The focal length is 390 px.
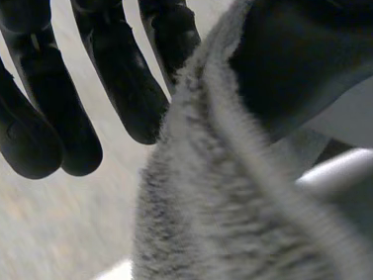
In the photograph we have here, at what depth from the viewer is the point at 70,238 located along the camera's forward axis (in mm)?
522

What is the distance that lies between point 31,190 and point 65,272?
12.7 centimetres

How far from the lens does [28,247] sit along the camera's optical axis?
0.50 meters

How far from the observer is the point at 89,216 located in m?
0.53

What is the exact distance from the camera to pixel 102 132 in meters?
0.54

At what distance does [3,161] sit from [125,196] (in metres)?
0.17

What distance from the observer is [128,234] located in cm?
55.2

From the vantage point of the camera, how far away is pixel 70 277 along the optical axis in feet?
1.71

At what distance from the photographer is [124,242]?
0.55 meters

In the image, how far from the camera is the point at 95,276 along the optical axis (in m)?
0.53

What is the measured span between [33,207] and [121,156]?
142 mm

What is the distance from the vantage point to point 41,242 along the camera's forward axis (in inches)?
19.98

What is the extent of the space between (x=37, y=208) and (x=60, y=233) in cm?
4.8

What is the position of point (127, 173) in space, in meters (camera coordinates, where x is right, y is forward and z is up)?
(-0.086, 0.552, -0.049)

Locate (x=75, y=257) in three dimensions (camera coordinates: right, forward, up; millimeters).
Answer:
(-157, 525, -167)

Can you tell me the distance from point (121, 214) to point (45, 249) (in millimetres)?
117

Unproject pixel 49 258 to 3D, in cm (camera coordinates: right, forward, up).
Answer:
(-19.1, 51.1, -16.5)
